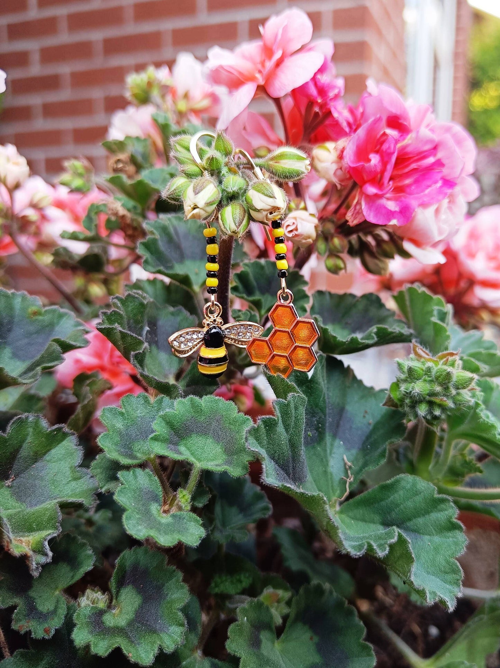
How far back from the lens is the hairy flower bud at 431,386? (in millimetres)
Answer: That's 201 mm.
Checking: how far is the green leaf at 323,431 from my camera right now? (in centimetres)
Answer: 21.9 cm.
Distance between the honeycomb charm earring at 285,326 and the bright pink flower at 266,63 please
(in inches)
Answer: roughly 3.2 in
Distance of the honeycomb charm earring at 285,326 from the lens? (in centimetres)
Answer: That's 19.5 cm.
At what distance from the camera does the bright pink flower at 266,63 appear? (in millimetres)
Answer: 214 mm or so.
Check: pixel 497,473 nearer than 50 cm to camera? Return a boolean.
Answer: true
